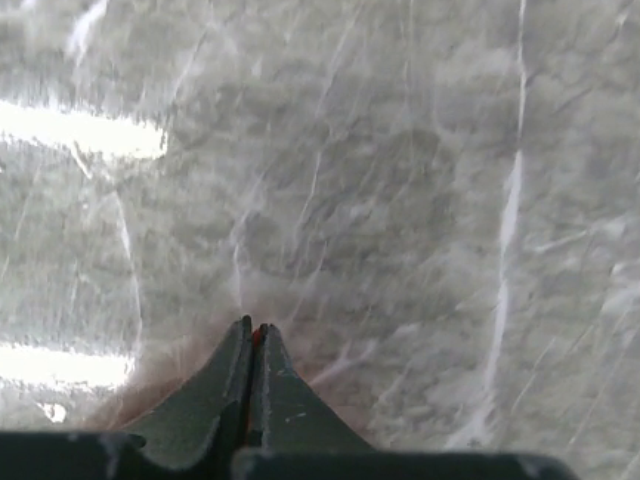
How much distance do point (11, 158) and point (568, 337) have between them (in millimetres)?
194

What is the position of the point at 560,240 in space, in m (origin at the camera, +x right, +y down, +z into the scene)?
(0.082, 0.000, 0.203)

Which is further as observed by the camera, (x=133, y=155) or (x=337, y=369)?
(x=337, y=369)

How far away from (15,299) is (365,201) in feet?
0.375

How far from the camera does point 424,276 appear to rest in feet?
0.643

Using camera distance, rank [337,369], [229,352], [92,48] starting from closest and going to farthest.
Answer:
1. [229,352]
2. [92,48]
3. [337,369]

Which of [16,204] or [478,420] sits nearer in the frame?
[16,204]

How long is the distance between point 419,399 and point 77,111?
0.146 m

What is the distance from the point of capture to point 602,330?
0.212m

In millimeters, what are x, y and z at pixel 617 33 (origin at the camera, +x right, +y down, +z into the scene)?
(96, -67, 195)

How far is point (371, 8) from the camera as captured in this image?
179 millimetres

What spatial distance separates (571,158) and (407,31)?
0.070m

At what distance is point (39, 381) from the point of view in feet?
0.582

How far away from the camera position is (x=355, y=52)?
18.1cm

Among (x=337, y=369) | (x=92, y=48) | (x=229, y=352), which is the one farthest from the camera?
(x=337, y=369)

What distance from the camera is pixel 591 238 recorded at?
0.673 feet

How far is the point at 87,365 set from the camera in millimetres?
180

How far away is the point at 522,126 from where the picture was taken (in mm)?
194

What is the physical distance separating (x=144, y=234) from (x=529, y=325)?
13.5 cm

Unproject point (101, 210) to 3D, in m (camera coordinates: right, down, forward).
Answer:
(-0.067, -0.009, 0.173)

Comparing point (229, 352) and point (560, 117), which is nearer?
point (229, 352)

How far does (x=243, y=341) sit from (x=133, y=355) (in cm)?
7.1

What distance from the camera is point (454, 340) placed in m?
0.202
